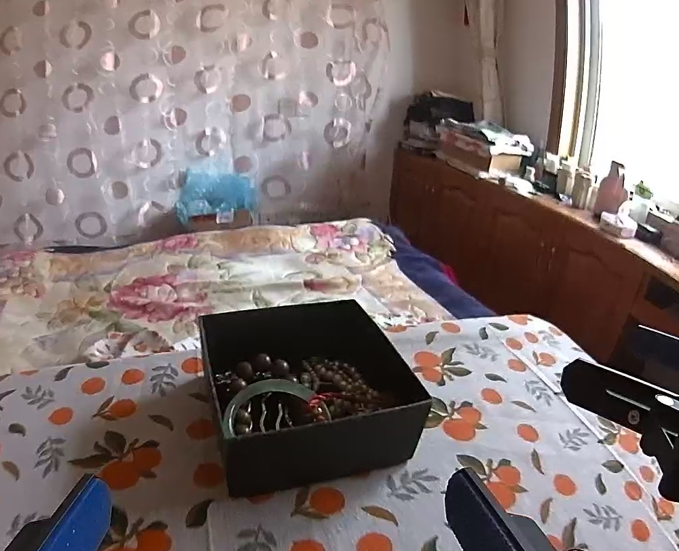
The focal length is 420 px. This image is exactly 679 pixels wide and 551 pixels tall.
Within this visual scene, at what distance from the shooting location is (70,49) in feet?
4.64

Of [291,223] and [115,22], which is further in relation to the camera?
[291,223]

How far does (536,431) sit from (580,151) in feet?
6.48

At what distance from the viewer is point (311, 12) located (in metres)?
1.79

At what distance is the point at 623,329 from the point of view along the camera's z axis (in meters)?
1.14

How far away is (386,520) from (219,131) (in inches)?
78.58

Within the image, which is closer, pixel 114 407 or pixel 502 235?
pixel 114 407

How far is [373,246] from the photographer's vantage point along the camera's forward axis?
143.3 centimetres

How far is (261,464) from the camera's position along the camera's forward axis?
0.691ft

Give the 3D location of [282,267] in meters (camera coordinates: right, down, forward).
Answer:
(-0.168, -0.024, 1.230)

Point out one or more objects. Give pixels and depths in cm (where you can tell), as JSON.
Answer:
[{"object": "green bangle", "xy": [260, 399]}, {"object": "black box", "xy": [314, 433], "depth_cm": 21.3}]

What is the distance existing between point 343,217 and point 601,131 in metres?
1.48

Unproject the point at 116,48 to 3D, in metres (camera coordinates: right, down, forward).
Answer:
(-0.939, -1.101, 1.513)

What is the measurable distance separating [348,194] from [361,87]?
59.3cm

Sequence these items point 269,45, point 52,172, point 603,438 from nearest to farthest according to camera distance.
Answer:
1. point 603,438
2. point 52,172
3. point 269,45

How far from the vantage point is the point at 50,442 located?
0.23 metres

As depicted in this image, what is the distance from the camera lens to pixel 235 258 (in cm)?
126.4

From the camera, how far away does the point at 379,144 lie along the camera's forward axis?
2230 millimetres
